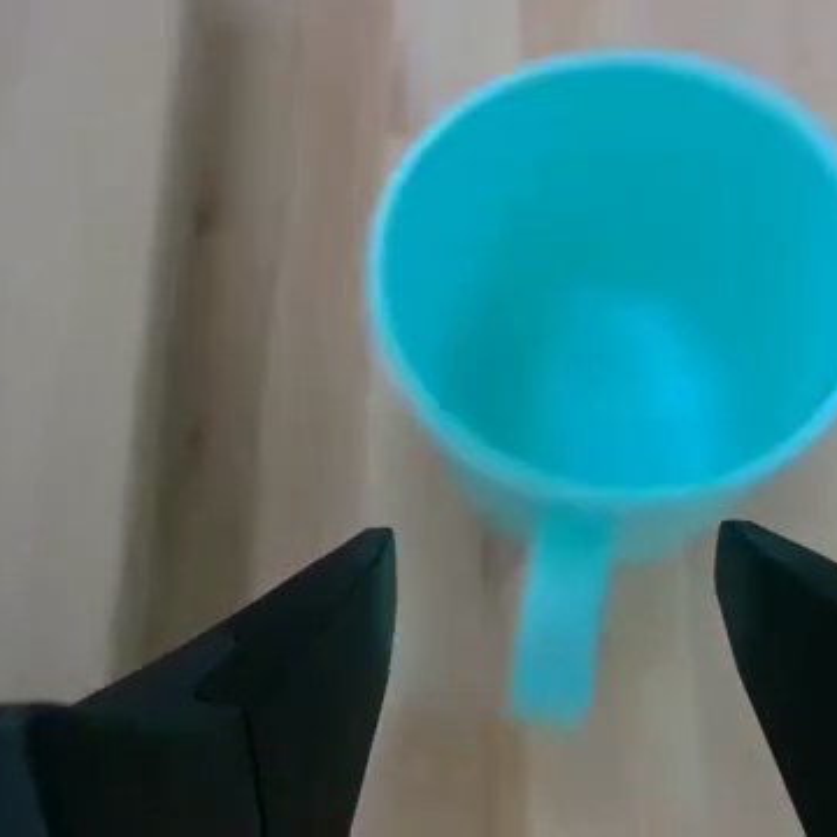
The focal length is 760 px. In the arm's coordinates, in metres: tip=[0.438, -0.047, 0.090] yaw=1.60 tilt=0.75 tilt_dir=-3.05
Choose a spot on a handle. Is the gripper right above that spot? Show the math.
Handle: pixel (561, 607)
Spot straight below the gripper: (552, 577)
Offset right in the picture ≈ 0.002 m
Offset up in the picture ≈ -0.005 m
Picture right, in the arm's axes = (cos(yaw), sin(yaw)) = (cos(1.60), sin(1.60)) = (-0.029, 1.000)
Picture up, in the arm's axes = (-sin(yaw), cos(yaw)) = (-1.000, -0.029)
Move = offset right × picture right + offset up × picture up = 0.002 × (-0.029, 1.000) + (-0.005) × (-1.000, -0.029) = (0.005, 0.002) m
Goal = tip + move = (0.438, -0.047) + (0.005, 0.002) = (0.443, -0.045) m
Length of the move = √(0.005² + 0.002²) = 0.005 m
Lined up (within 0.02 m)? 0.005 < 0.02, so yes
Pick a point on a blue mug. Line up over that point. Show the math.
Blue mug: pixel (628, 282)
Spot straight below the gripper: (552, 577)
Offset right in the picture ≈ 0.023 m
Offset up in the picture ≈ 0.083 m
Picture right, in the arm's axes = (cos(yaw), sin(yaw)) = (cos(1.60), sin(1.60)) = (-0.029, 1.000)
Picture up, in the arm's axes = (-sin(yaw), cos(yaw)) = (-1.000, -0.029)
Move = offset right × picture right + offset up × picture up = 0.023 × (-0.029, 1.000) + 0.083 × (-1.000, -0.029) = (-0.084, 0.021) m
Goal = tip + move = (0.438, -0.047) + (-0.084, 0.021) = (0.354, -0.026) m
Length of the move = √((-0.084)² + 0.021²) = 0.087 m
Lined up already (within 0.02 m)? 0.087 ≥ 0.02, so no
